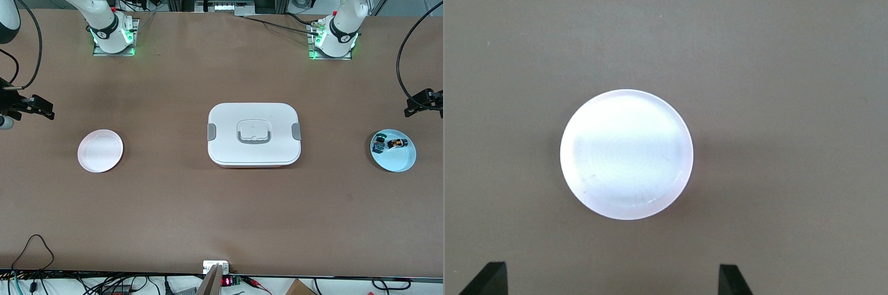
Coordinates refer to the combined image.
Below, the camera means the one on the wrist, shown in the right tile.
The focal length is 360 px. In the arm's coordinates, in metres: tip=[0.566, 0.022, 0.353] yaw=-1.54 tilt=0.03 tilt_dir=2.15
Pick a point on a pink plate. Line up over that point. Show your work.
Pink plate: at (627, 153)
Where the gripper would land: (636, 151)
Offset right in the picture ≈ -0.012 m
Offset up in the picture ≈ -0.003 m
Picture right, in the arm's axes = (cos(yaw), sin(yaw)) = (cos(-1.54), sin(-1.54)) = (0.031, -1.000)
Picture up, in the arm's axes = (-sin(yaw), cos(yaw)) = (1.000, 0.031)
Move = offset right × picture right + offset up × picture up = -0.012 × (0.031, -1.000) + (-0.003) × (1.000, 0.031) = (-0.003, 0.012) m
New position = tip + move = (0.566, 0.022) + (-0.003, 0.012) = (0.563, 0.034) m
Length of the move = √((-0.003)² + 0.012²) = 0.012 m
Lined up to begin with (within 0.02 m)? 0.012 < 0.02, so yes
